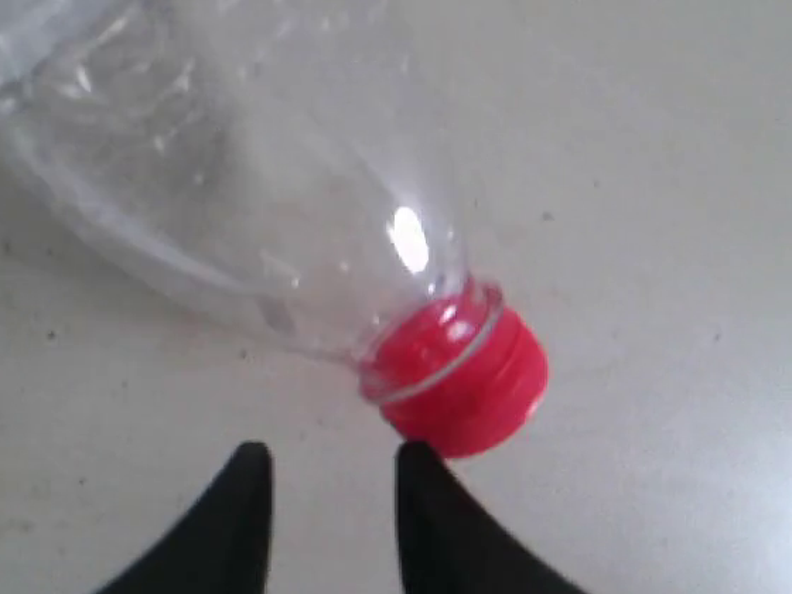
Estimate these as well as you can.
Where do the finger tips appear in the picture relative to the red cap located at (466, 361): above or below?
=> below
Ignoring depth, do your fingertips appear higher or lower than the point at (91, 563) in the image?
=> higher
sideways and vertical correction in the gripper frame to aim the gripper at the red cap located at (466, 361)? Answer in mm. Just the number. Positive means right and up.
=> 19, 24
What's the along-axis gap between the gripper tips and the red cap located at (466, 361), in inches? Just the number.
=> 0.2
